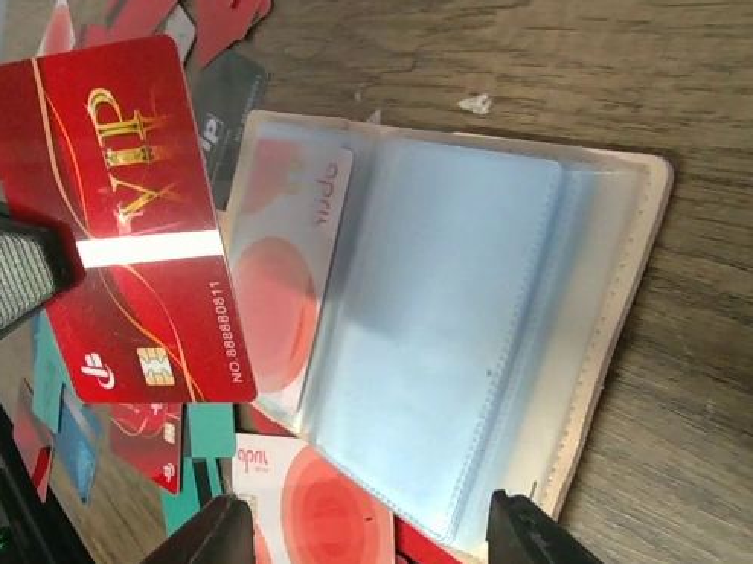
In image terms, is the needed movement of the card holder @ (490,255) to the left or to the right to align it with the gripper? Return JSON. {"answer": "left"}
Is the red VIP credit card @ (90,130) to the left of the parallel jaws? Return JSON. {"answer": true}
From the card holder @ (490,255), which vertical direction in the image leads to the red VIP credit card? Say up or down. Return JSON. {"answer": "up"}
